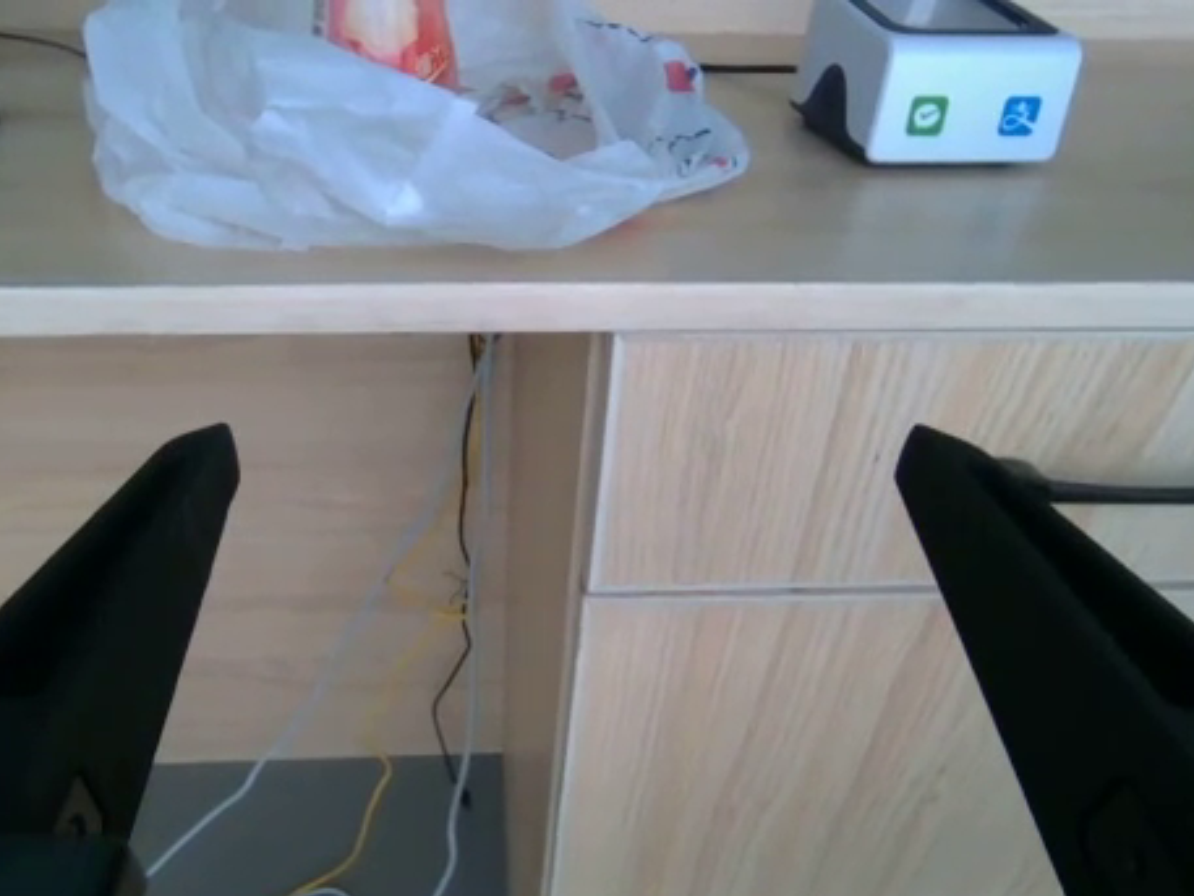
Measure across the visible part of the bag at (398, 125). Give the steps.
Physical size ≈ 28.1 cm
Edges: (92, 125), (735, 125)
Size in pixels = 735 - 92 = 643 px
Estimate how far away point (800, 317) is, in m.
0.334
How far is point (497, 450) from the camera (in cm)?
87.0
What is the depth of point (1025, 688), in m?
0.095
